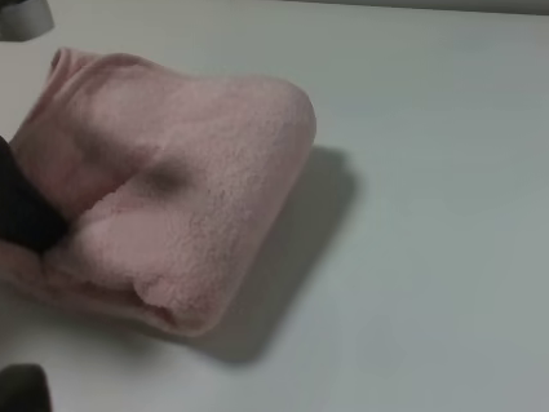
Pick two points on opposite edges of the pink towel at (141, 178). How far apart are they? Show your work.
Physical size ≈ 14.9 cm
Endpoints: (28, 118), (261, 243)
Size in the image = √((261 − 28)² + (243 − 118)²) = 264 px
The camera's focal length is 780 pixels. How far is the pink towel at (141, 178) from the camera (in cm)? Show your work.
Depth = focal length × physical size / size in the image = 780 × 14.9 / 264 = 44.0 cm
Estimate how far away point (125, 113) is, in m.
0.462
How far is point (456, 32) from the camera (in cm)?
64.6
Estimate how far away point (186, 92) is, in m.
0.476
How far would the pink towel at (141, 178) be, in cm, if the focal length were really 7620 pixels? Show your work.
Depth = focal length × physical size / size in the image = 7620 × 14.9 / 264 = 430.1 cm
